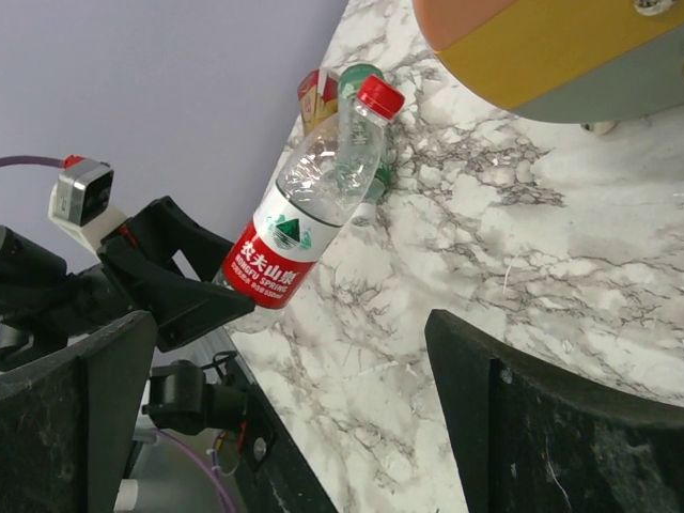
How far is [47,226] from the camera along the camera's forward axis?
725 mm

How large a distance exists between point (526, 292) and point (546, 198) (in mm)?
84

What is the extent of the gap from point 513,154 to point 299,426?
40.2 centimetres

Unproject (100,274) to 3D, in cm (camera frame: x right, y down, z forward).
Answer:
(-20.3, 1.5, 37.5)

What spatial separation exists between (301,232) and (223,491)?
0.51 m

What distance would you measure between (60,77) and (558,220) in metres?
0.71

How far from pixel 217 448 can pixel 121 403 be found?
2.215 feet

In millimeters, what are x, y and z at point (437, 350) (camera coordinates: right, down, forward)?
(28, 28, 138)

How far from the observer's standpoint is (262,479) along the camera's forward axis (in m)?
0.61

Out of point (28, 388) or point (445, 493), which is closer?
point (28, 388)

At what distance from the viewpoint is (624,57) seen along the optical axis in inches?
11.52

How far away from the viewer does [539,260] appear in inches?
15.83

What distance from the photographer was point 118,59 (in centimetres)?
70.0

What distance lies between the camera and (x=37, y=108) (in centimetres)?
66.6

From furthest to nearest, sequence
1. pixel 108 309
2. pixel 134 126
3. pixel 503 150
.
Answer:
pixel 134 126 > pixel 503 150 > pixel 108 309

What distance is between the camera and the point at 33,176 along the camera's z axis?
694 mm

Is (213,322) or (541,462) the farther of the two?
(213,322)

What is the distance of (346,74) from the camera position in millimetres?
611

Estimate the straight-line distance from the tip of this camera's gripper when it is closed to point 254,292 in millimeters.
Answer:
221

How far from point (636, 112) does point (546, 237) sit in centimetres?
11.2

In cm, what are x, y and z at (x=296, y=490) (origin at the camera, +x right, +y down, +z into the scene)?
(-5.6, 28.2, 55.3)

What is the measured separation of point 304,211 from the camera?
1.091ft

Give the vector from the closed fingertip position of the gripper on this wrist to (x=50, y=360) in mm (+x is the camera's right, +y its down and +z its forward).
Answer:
(-46, 3, -52)

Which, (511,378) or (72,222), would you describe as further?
(72,222)

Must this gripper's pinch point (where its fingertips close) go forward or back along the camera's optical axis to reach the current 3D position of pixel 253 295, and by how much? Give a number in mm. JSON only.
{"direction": "forward", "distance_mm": 216}

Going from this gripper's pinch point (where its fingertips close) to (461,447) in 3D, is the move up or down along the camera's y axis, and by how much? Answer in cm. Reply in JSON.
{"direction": "down", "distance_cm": 3.0}

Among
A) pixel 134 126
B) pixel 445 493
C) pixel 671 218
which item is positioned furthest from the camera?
pixel 134 126
